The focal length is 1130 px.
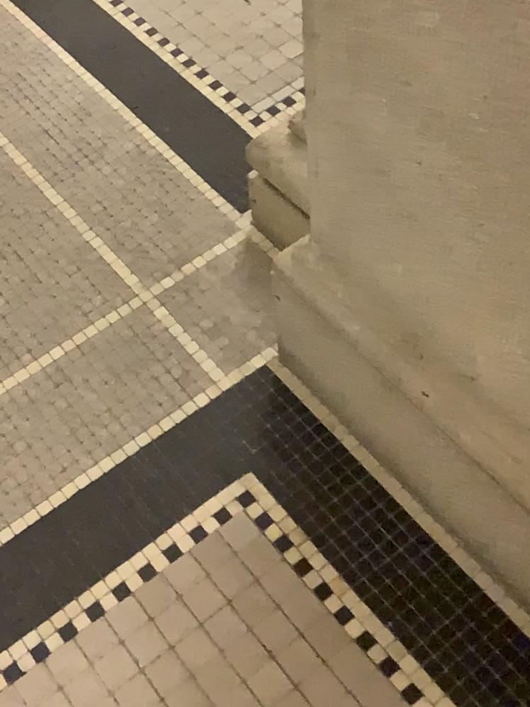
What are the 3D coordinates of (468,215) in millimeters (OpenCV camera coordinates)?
(191, -130, 1069)

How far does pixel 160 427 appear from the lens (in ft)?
5.17

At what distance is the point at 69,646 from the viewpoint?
141cm

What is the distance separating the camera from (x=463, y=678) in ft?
4.48

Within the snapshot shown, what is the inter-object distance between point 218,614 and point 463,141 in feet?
2.28

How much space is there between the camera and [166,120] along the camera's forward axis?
1.91 m

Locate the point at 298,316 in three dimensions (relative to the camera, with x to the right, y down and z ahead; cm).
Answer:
(4, -5, 150)

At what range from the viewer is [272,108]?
1.89m

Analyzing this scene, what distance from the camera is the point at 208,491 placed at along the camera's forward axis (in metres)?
1.51

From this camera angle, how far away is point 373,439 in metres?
1.48

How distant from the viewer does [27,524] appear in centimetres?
150

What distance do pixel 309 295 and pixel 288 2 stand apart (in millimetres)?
847

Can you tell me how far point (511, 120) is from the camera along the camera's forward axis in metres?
0.93

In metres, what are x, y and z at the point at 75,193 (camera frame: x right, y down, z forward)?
(-0.31, -0.26, 1.83)
